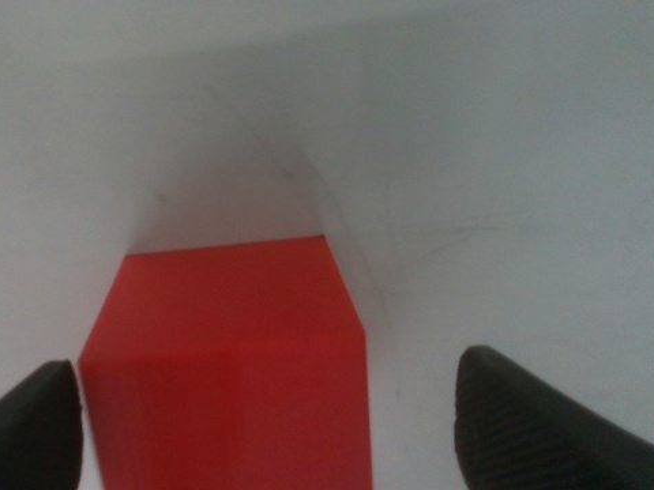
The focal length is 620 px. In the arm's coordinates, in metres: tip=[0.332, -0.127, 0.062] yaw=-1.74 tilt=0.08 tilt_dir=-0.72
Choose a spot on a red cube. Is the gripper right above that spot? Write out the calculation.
Red cube: pixel (226, 357)
Going straight down, the gripper lands at: (279, 396)
Offset right in the image ≈ -0.010 m
Offset up in the image ≈ 0.015 m
Image right, in the arm's axes = (cos(yaw), sin(yaw)) = (cos(-1.74), sin(-1.74)) = (-0.168, -0.986)
Image up, in the arm's axes = (-sin(yaw), cos(yaw)) = (0.986, -0.168)
Move = offset right * image right + offset up * image up = -0.010 * (-0.168, -0.986) + 0.015 * (0.986, -0.168) = (0.016, 0.007) m
Goal = tip + move = (0.332, -0.127) + (0.016, 0.007) = (0.348, -0.120) m
Distance to move = sqrt(0.016^2 + 0.007^2) = 0.017 m
Lined up (within 0.02 m)? 0.017 < 0.02, so yes
